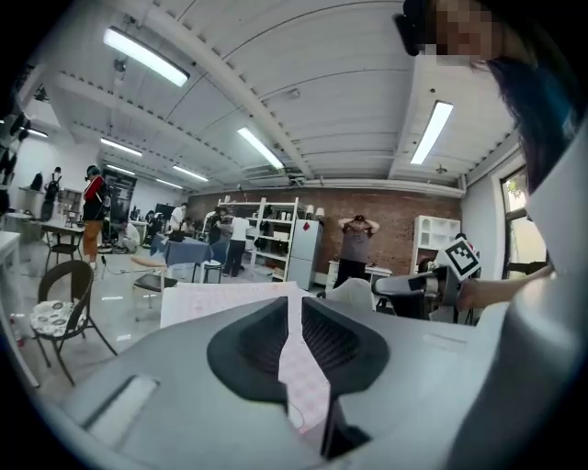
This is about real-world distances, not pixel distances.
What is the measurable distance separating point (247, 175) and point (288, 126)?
2.133 metres

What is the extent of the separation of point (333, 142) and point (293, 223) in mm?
1793

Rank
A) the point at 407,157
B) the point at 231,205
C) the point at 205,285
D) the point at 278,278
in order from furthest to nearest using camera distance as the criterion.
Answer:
the point at 231,205
the point at 278,278
the point at 407,157
the point at 205,285

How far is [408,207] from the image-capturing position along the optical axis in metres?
2.638

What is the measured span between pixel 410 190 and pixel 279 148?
9.823 feet

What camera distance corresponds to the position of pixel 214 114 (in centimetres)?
167.6

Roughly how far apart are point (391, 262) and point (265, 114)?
3.628 m

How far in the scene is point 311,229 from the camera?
2858 millimetres

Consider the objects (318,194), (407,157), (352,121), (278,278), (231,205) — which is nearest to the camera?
(352,121)

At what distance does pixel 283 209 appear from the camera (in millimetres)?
3504

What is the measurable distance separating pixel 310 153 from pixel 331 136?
68.2 cm

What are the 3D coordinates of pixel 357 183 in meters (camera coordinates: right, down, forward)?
(1.355, -1.062, 2.829)

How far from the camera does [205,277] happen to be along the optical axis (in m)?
1.927

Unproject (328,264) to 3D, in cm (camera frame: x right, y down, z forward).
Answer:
(75.6, 79.3, 316.8)

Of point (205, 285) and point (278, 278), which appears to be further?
point (278, 278)

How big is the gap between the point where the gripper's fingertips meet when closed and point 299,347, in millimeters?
404

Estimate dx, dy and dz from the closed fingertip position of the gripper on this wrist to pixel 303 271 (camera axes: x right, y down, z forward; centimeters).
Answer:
(14.5, 77.9, 269.7)

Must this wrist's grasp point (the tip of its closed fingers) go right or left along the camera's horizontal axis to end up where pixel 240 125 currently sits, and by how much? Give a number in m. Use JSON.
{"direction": "left", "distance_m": 0.983}

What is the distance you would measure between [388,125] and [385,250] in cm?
241.0

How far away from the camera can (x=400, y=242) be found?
2636 millimetres

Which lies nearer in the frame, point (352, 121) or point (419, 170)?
point (352, 121)

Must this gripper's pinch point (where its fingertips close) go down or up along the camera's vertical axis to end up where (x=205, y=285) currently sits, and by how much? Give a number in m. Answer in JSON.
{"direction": "down", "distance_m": 0.225}

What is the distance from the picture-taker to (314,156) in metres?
2.748

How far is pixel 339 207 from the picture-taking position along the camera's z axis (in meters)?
3.280

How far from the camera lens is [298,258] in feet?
9.460

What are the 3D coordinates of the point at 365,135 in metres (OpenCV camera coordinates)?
(1.113, -1.553, 1.851)

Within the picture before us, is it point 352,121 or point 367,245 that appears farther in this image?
point 367,245
